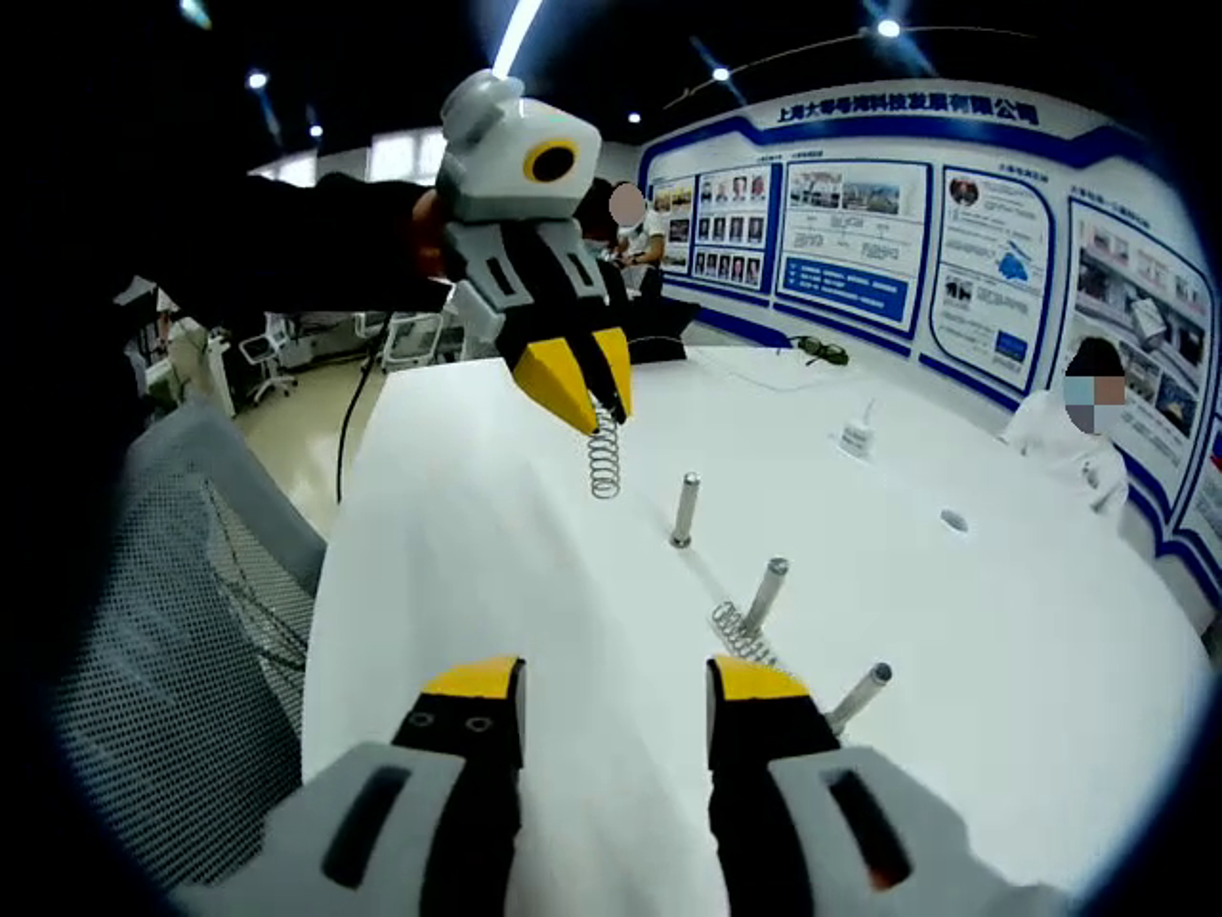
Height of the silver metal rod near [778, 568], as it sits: 5.7 centimetres
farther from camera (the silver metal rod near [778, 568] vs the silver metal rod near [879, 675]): The silver metal rod near [778, 568]
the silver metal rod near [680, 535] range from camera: 29.6 centimetres
